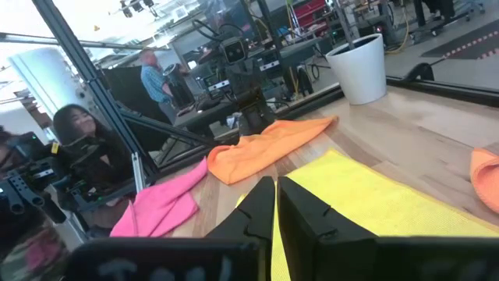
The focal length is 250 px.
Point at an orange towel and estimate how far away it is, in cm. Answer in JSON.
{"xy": [236, 161], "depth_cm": 61.6}
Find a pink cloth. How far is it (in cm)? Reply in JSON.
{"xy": [164, 207], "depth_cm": 56.5}
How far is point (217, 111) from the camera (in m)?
1.120
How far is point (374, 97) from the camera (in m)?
0.622
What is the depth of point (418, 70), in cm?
59.6
